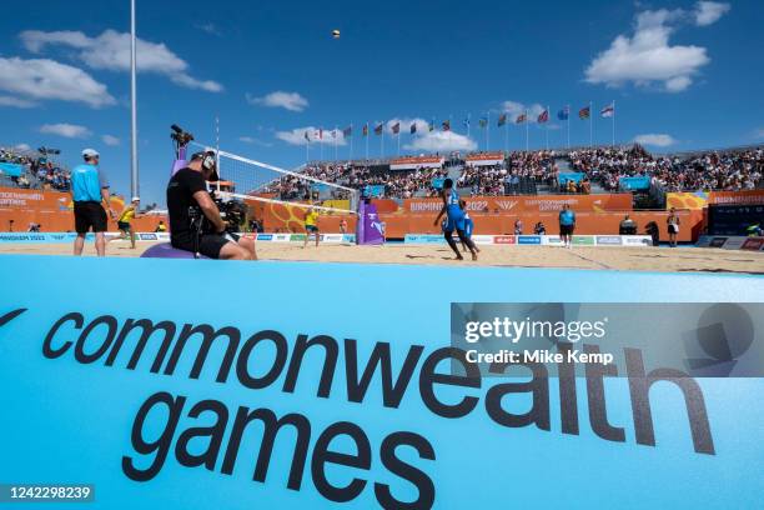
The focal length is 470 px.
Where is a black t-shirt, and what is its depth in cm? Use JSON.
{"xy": [182, 203], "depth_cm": 462.4}
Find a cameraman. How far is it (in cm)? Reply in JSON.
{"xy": [201, 199], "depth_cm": 447.3}
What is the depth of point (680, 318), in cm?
282.2
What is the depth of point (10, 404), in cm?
306.9
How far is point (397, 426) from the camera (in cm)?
282.9
